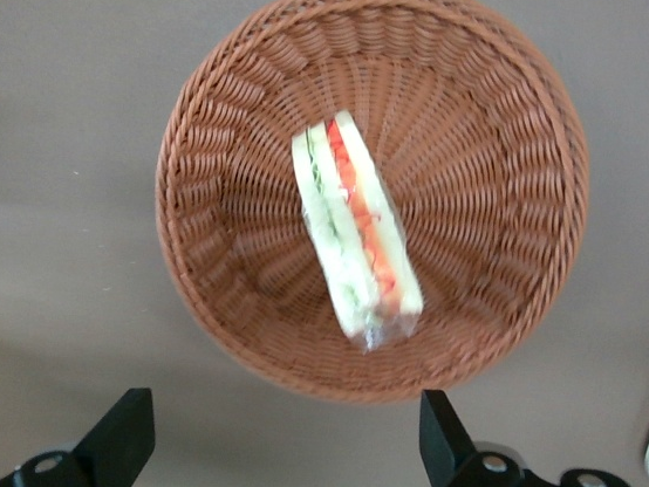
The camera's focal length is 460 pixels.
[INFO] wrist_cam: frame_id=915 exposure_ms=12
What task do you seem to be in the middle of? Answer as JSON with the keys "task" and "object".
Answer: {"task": "picking up or placing food at a basket", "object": "wrapped sandwich"}
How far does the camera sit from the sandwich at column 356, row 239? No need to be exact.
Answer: About 11 inches
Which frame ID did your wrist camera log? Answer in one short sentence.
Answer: The logged frame ID is 915.
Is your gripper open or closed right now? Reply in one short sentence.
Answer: My gripper is open.
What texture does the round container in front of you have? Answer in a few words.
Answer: Woven wicker
